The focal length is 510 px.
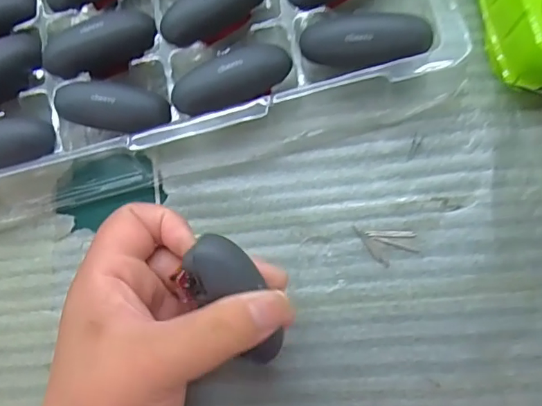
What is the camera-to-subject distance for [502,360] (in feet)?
0.859

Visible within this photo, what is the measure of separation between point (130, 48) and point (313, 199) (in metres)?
0.140

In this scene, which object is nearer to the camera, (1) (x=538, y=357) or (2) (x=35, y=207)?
(1) (x=538, y=357)

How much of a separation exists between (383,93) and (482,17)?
0.066m

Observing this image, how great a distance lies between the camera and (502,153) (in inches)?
11.06

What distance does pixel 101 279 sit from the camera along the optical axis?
0.711 ft

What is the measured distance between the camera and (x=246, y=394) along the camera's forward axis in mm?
271

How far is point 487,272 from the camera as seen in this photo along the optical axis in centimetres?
27.0

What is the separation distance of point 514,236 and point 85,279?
0.214m

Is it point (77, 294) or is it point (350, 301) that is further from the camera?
point (350, 301)

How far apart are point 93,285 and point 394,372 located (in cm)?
15.9

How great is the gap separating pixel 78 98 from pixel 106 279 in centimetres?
11.3

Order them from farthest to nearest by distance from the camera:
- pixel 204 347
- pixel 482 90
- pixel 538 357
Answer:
pixel 482 90 → pixel 538 357 → pixel 204 347

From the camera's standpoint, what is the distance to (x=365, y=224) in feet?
0.931

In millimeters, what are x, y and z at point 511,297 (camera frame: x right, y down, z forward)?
(122, 48, 266)

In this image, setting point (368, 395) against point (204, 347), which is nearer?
point (204, 347)

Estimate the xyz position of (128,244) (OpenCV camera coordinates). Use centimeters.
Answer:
(-6.5, 1.9, 22.9)

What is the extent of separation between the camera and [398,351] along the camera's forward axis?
270 millimetres

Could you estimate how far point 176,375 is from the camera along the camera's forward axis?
0.629 feet

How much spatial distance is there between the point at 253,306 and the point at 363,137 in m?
0.132

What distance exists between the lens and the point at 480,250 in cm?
27.2

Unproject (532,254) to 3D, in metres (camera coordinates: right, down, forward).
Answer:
(0.134, 0.026, 0.268)

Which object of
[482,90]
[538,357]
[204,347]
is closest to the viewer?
[204,347]
